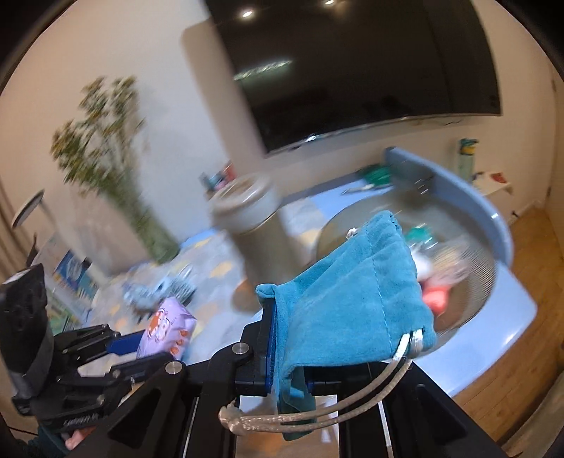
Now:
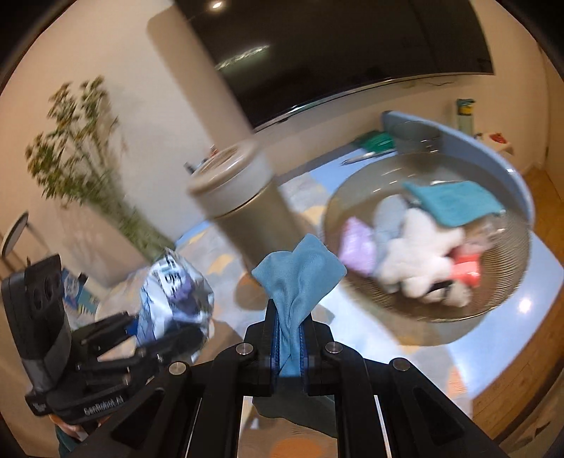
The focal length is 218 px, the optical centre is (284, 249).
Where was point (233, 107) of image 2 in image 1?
[250, 128]
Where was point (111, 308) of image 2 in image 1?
[110, 295]
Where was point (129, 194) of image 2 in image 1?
[144, 193]
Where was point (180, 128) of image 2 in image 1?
[200, 140]
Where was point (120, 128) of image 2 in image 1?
[144, 130]
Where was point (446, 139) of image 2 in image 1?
[438, 181]
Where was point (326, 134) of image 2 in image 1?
[332, 163]
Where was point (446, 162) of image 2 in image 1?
[435, 202]
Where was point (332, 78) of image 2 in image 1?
[343, 114]
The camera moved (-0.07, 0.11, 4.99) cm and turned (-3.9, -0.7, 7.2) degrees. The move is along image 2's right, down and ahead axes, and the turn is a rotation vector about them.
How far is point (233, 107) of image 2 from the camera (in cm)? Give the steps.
Same point in image 1: (250, 128)
Lens distortion: too large to triangulate
Depth by eye ≈ 40.5 cm
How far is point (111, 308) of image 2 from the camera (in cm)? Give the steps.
Same point in image 1: (110, 295)
Lens distortion: too large to triangulate
Depth by eye ≈ 49.3 cm
